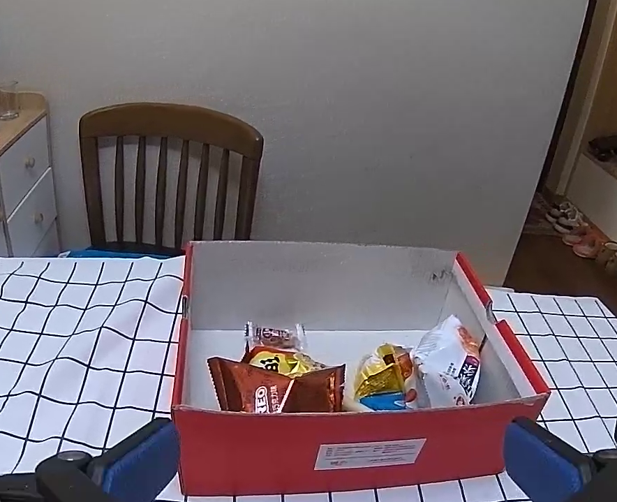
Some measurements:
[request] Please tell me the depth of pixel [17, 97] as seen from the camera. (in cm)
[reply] 102.8 centimetres
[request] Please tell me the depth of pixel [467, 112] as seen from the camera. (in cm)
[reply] 123.6 centimetres
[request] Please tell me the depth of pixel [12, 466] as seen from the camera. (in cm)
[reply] 35.8 centimetres
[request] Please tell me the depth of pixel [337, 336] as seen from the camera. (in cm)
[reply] 55.5 centimetres
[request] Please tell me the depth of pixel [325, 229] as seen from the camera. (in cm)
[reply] 136.9 centimetres
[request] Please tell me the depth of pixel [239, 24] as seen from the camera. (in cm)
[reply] 107.7 centimetres
